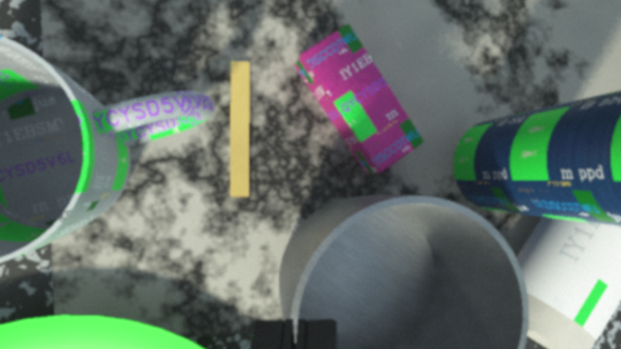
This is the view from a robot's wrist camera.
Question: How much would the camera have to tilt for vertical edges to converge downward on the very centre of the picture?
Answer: Around 9 deg

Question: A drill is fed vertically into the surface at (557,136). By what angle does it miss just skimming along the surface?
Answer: Around 0 deg

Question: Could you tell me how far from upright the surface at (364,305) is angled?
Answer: Around 90 deg

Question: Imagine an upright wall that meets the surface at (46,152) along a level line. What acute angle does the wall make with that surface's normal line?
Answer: Around 0 deg

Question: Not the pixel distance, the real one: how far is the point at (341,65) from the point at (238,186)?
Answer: Around 8 cm

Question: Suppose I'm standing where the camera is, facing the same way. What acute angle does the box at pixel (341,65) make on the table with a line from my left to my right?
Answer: Around 55 deg

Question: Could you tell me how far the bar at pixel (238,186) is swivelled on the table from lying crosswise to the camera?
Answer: Around 90 deg

